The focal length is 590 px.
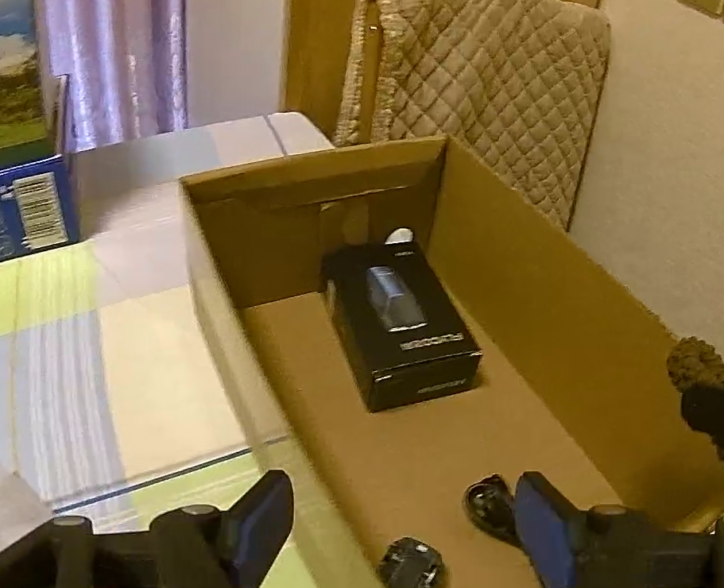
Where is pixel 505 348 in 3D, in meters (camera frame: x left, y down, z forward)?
(-0.112, 0.042, 0.452)

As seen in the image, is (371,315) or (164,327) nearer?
(371,315)

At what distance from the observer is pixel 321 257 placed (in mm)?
466

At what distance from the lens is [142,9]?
4.089 feet

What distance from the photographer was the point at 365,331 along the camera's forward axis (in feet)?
1.324

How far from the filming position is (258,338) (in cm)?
44.6

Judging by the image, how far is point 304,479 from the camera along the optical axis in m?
0.231

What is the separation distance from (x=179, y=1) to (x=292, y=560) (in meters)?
1.358

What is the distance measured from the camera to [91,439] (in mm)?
366

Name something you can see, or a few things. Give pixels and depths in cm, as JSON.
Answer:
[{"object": "black product box", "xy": [404, 329], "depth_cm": 40.5}, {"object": "chequered worktop", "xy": [50, 345], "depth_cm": 42.1}, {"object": "small black toy car", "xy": [416, 571], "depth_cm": 30.3}, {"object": "open cardboard box", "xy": [582, 289], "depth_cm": 35.7}]

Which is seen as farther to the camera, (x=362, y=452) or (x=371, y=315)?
(x=371, y=315)

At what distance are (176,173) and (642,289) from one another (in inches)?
28.06

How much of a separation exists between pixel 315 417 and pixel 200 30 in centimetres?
105.2

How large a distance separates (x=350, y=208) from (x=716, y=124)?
1.883ft

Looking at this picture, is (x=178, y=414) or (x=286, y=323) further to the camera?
(x=286, y=323)

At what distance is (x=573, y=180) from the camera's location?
3.058 ft

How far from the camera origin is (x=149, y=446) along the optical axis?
1.208 ft

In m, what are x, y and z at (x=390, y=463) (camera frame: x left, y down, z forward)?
(-0.018, 0.110, 0.376)
